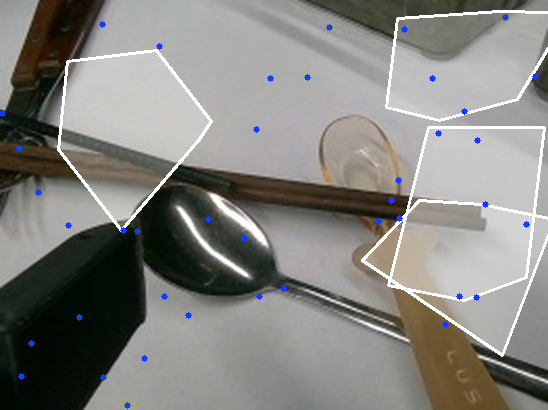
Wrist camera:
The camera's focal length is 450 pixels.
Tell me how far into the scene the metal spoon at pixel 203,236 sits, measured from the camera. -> 0.150 m
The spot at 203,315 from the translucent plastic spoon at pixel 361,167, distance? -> 0.079 m
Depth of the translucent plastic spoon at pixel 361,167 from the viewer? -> 0.173 m
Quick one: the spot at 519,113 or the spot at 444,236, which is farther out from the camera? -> The spot at 519,113
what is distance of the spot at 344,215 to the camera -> 0.161 m
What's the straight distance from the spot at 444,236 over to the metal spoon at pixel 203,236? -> 0.080 m
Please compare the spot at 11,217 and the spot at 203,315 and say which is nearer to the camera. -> The spot at 203,315
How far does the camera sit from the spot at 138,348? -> 0.144 m
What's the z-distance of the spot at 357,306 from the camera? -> 0.137 m
